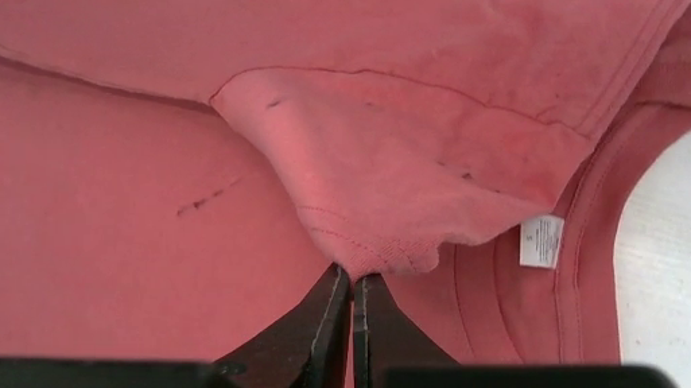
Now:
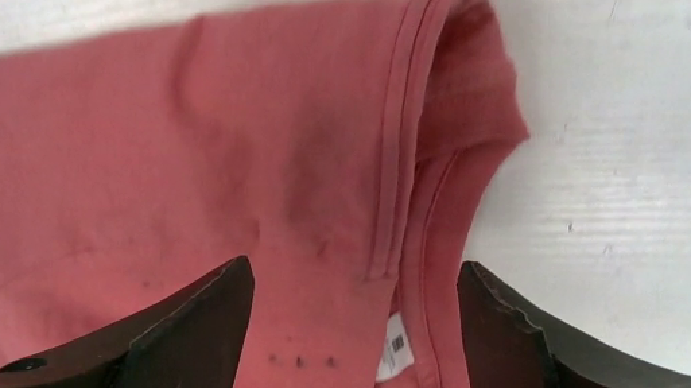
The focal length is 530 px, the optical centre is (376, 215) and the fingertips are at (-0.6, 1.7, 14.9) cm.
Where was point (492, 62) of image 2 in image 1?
out of view
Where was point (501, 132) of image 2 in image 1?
out of view
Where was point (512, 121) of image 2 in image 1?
out of view
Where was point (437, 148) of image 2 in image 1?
[652, 96]
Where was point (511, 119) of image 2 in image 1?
out of view
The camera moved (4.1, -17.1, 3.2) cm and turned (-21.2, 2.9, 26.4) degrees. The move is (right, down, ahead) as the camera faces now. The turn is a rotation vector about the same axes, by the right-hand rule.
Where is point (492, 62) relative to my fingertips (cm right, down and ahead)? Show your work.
Match in image 1: out of view, so can't triangulate
Depth ≈ 16.8 cm
Right of the camera = (x - centre x) * depth / focal length = (492 - 376) * 16.8 / 530 = 3.7 cm
Down from the camera = (y - centre y) * depth / focal length = (62 - 215) * 16.8 / 530 = -4.8 cm
Offset = (right, down, depth) - fingertips = (3.7, -4.8, 16.8) - (-0.6, 1.7, 14.9) = (4.3, -6.5, 1.9) cm
Between the fingers? no
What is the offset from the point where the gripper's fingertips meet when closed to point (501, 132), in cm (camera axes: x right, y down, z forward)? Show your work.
Match in image 1: out of view, so can't triangulate
Depth ≈ 17.6 cm
Right of the camera = (x - centre x) * depth / focal length = (501 - 376) * 17.6 / 530 = 4.2 cm
Down from the camera = (y - centre y) * depth / focal length = (132 - 215) * 17.6 / 530 = -2.8 cm
Offset = (right, down, depth) - fingertips = (4.2, -2.8, 17.6) - (-0.6, 1.7, 14.9) = (4.8, -4.5, 2.7) cm
Between the fingers? no
